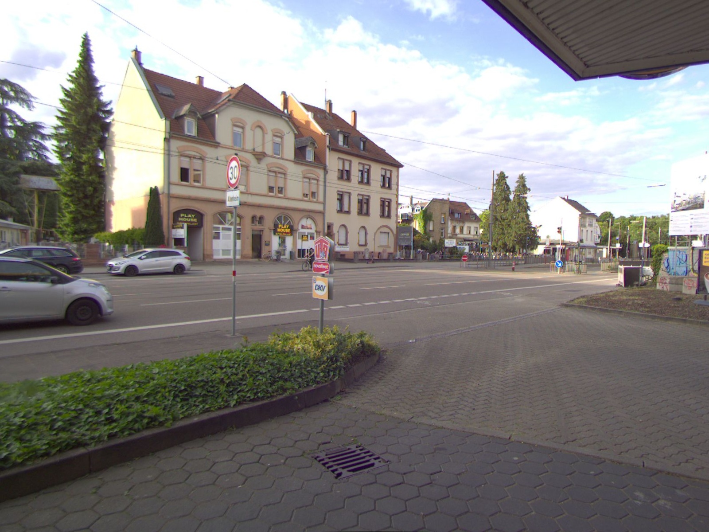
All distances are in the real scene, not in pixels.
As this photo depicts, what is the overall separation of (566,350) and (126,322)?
29.5 feet

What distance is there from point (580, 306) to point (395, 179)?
42412 millimetres

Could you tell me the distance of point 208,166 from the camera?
35.9 meters

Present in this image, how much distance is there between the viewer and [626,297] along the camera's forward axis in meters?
12.8

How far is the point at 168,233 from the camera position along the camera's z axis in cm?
3381

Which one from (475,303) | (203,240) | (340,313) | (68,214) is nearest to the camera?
(340,313)

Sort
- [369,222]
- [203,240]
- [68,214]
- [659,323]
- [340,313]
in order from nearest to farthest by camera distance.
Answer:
[659,323] → [340,313] → [203,240] → [68,214] → [369,222]

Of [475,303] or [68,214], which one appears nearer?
[475,303]

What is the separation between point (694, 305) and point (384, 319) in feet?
26.1

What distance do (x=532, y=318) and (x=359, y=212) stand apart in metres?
38.9

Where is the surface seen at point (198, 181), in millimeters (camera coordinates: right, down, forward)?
(-12342, -6454, 35523)

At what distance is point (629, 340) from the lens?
766 centimetres

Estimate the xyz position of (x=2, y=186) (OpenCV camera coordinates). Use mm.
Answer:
(-53232, -11530, 69423)

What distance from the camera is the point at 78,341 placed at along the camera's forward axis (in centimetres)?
813

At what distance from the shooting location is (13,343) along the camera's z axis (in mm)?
7752

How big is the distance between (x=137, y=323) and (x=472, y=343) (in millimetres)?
7087

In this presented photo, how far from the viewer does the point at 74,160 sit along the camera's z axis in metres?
40.5

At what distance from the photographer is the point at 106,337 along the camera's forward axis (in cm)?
850

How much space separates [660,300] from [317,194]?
117 feet

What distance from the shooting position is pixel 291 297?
14.3m

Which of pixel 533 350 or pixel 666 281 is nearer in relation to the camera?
pixel 533 350

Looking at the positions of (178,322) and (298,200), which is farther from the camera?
(298,200)

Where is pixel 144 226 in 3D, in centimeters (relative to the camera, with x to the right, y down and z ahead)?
(-1510, -276, 3245)
